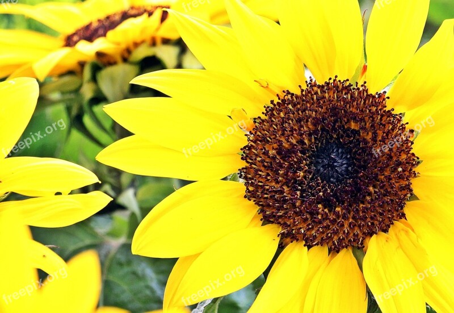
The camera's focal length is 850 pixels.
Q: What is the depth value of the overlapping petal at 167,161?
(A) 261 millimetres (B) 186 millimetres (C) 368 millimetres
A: C
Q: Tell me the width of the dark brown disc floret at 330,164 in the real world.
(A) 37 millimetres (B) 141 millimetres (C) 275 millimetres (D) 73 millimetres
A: D
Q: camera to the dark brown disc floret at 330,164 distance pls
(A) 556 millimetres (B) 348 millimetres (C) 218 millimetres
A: B
